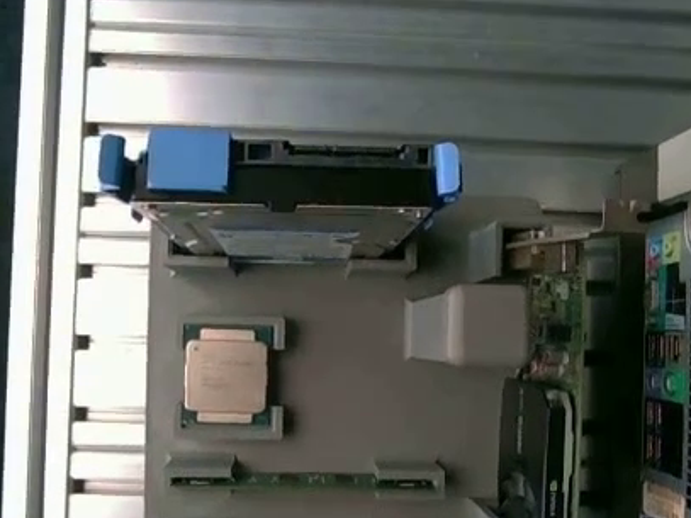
Could you estimate how far the spot at pixel x=170, y=5 is from the camera? Reply in plain English.

In this image, the depth of the spot at pixel x=170, y=5 is roughly 0.391 m.

What's the straight distance from the spot at pixel x=170, y=5 over to the spot at pixel x=489, y=138? Reply in plain English.

A straight line from the spot at pixel x=170, y=5 to the spot at pixel x=489, y=138 would be 0.198 m long.

How far apart are the spot at pixel x=530, y=2 and the spot at pixel x=44, y=77 in real space, point to point? Reply in plain English.

Between the spot at pixel x=530, y=2 and the spot at pixel x=44, y=77, the distance is 0.284 m.

Guess how far the spot at pixel x=676, y=58 is from the lens. Reply in plain English.

Looking through the camera, the spot at pixel x=676, y=58 is about 0.412 m away.

At what distance from the camera does the spot at pixel x=44, y=77 appear? Reply in plain English.

From where the picture was taken, the spot at pixel x=44, y=77 is about 0.379 m away.

